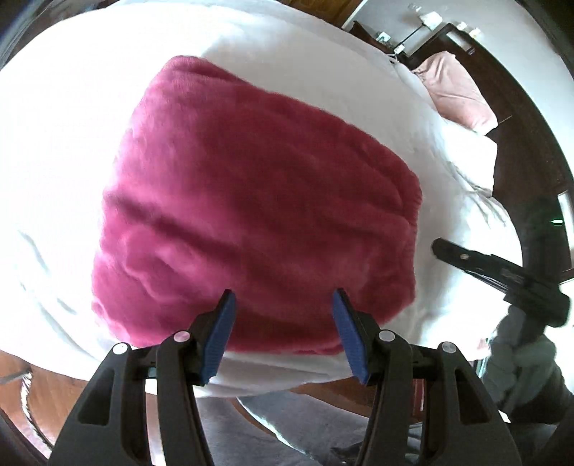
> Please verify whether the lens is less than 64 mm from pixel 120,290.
no
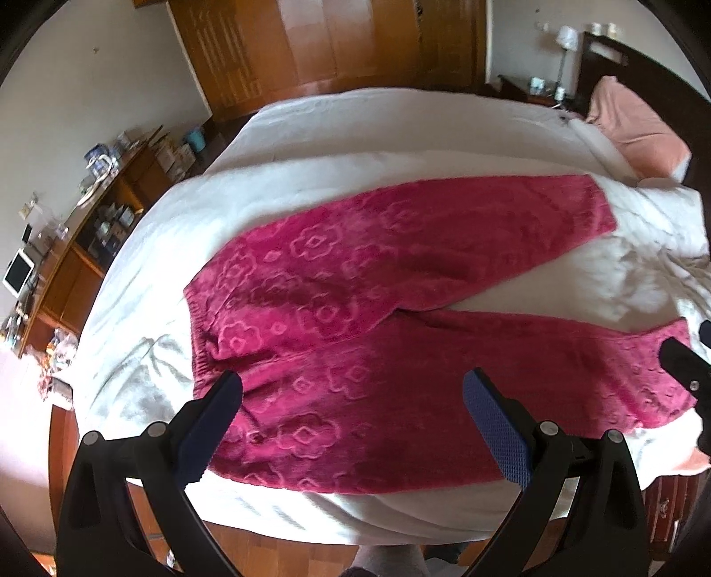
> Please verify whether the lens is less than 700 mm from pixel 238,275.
yes
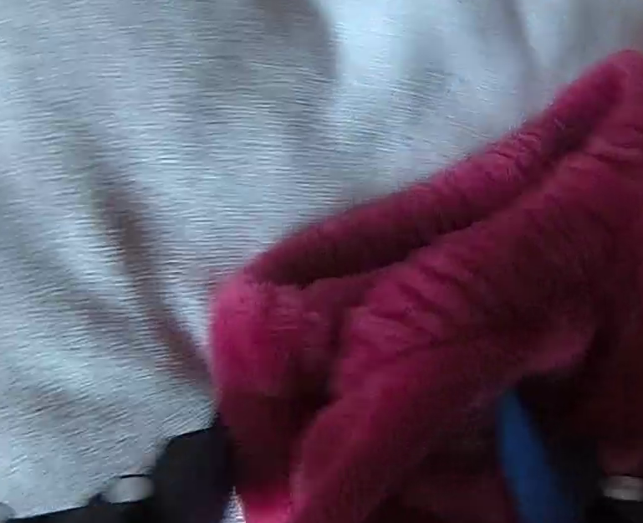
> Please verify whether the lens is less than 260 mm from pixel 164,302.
yes
